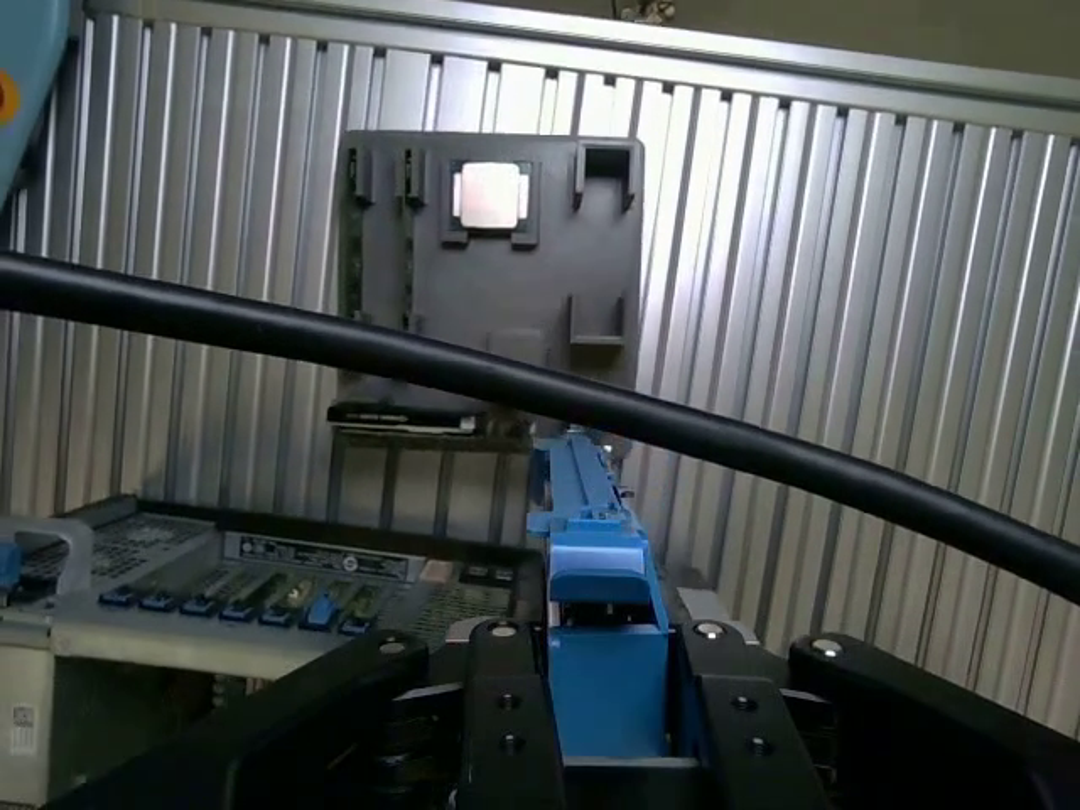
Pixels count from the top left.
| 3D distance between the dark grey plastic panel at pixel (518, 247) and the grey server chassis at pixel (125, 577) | 30.6 cm |
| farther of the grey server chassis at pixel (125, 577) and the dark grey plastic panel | the dark grey plastic panel |
